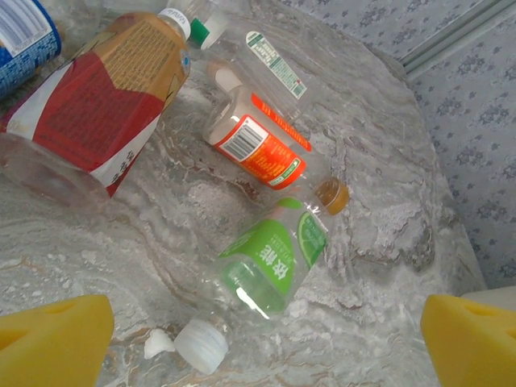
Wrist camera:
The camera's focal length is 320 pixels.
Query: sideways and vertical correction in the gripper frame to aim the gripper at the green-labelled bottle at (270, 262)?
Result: 0.1 inches to the right, then 2.7 inches down
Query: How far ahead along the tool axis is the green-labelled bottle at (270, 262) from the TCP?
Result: 4.5 inches
